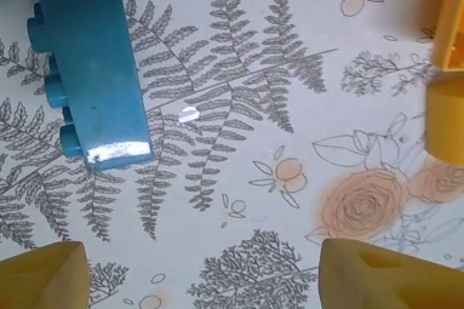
gripper goes 0.83 in forward, fingertips short of the blue brick located at (76, 26)? Yes
Which way must the blue brick located at (76, 26) move to be centred horizontally in the photo, right or left? right
In which vertical direction within the image would the gripper move toward the blue brick located at (76, 26)? up
